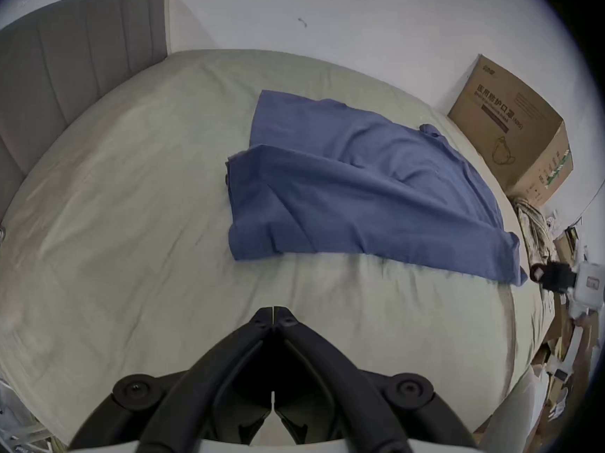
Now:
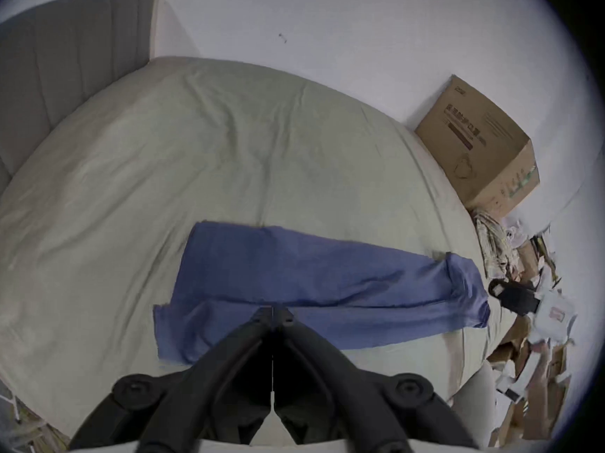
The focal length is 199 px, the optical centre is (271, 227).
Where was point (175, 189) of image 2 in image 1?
[194, 170]
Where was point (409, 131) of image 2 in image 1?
[443, 115]
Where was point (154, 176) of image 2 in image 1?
[171, 158]
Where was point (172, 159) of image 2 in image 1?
[191, 140]
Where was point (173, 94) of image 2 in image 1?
[192, 80]
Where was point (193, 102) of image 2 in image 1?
[214, 85]
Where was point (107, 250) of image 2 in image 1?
[114, 241]
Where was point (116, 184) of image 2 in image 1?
[129, 170]
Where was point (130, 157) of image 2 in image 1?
[145, 142]
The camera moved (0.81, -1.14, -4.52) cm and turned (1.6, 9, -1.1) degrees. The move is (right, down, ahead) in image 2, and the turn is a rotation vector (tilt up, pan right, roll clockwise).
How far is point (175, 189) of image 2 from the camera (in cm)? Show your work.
Same point in image 1: (194, 170)
Lens distortion: too large to triangulate
Depth ≈ 24.7 cm
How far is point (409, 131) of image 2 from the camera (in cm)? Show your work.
Same point in image 1: (443, 115)
Lens distortion: too large to triangulate
Depth ≈ 88.6 cm
